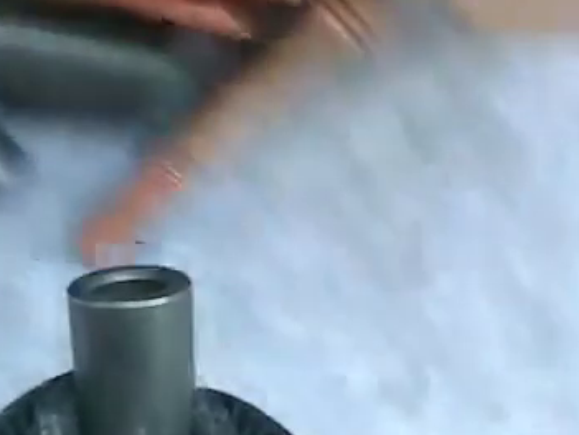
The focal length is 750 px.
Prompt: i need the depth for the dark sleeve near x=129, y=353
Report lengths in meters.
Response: Approximately 0.106 meters

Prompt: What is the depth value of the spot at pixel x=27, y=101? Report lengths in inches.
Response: Approximately 5.4 inches

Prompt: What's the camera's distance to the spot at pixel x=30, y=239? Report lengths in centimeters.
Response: Approximately 14.4 centimeters

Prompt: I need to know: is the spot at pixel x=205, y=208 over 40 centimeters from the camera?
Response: No

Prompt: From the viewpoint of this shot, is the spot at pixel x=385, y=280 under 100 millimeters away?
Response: No

